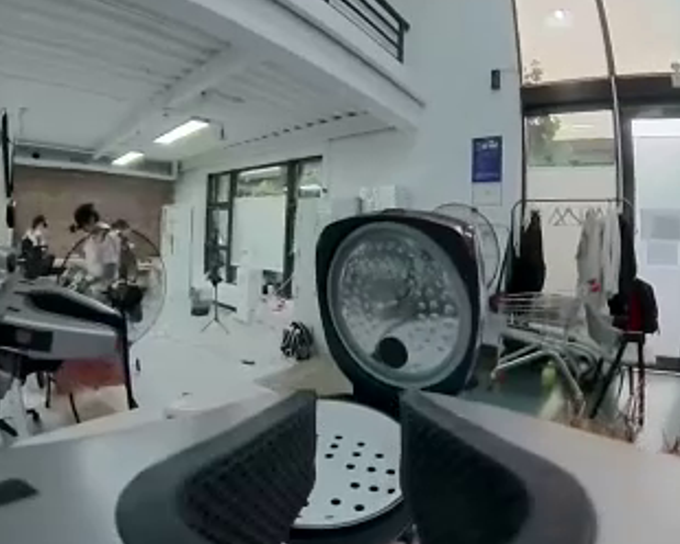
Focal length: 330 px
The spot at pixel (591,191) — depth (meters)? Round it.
Approx. 2.55 meters.

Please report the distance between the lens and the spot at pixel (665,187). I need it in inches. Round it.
Approx. 84 inches.

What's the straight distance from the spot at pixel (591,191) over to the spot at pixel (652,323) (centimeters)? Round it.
Approx. 130 centimeters.

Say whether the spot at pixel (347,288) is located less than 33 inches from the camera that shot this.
Yes.

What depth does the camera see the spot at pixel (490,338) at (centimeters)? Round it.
Approx. 301 centimeters.

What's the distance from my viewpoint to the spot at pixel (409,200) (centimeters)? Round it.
Approx. 342 centimeters.

